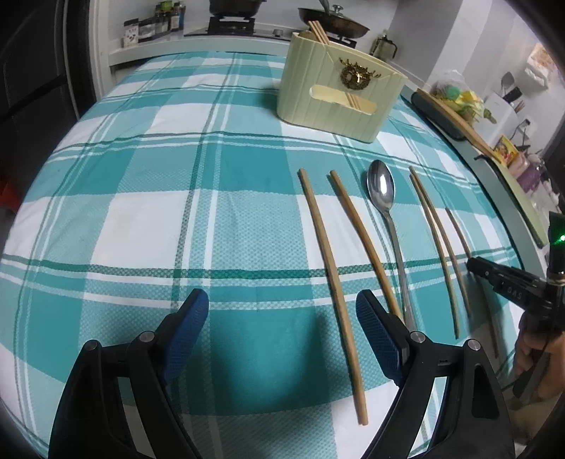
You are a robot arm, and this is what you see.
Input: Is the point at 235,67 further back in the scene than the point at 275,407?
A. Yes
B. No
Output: A
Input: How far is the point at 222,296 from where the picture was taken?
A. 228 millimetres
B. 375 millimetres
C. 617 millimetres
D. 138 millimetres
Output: D
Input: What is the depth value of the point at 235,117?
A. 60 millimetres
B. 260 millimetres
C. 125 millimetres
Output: B
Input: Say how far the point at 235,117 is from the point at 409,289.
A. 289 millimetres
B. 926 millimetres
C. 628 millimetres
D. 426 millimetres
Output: A
